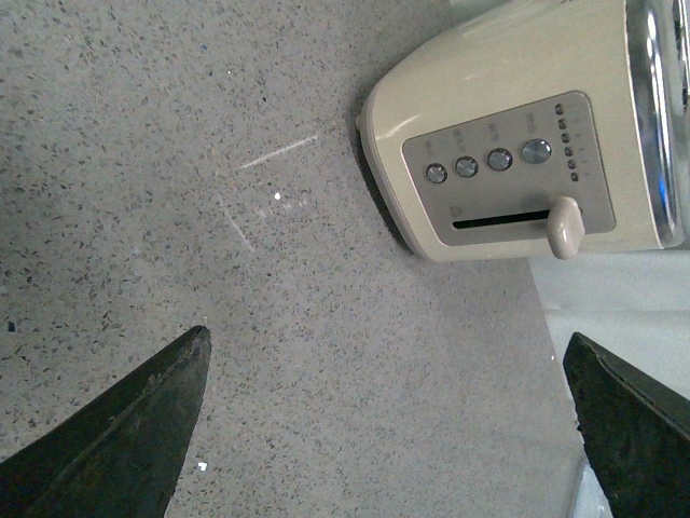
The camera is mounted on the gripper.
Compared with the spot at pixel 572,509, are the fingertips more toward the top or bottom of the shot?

Top.

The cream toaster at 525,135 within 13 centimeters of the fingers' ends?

Nope.

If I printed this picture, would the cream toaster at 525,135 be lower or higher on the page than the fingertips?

Higher.

